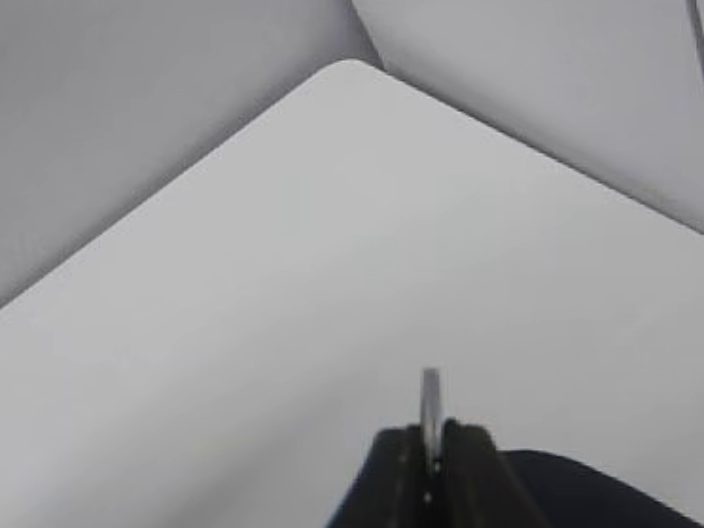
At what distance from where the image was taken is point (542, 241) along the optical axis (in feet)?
1.65

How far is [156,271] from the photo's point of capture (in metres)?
0.66

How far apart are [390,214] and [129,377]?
0.626 ft

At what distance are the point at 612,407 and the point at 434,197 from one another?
0.685 ft

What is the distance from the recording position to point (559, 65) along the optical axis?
0.49m

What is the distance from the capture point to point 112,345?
624mm

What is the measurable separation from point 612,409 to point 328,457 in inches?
5.73

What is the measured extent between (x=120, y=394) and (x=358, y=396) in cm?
17.3

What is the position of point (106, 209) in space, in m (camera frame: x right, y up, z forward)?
(-0.183, 0.041, 0.726)

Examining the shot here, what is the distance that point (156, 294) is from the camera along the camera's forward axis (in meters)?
0.64

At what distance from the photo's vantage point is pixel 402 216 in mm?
577

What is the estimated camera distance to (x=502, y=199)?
54.3cm

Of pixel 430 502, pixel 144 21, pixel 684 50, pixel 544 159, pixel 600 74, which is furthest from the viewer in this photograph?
pixel 144 21

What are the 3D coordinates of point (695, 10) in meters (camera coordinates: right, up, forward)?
(0.134, 0.099, 0.357)

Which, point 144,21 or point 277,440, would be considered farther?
point 144,21

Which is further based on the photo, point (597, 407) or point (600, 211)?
point (600, 211)

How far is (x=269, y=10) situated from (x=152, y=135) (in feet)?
0.43

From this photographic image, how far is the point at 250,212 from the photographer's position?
659mm

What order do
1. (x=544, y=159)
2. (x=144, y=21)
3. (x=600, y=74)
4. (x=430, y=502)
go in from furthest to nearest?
(x=144, y=21), (x=544, y=159), (x=600, y=74), (x=430, y=502)

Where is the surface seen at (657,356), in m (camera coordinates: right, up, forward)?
(0.140, -0.042, 0.414)

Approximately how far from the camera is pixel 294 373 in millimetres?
522

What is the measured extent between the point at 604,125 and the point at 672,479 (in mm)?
202

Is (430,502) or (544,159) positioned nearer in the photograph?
(430,502)
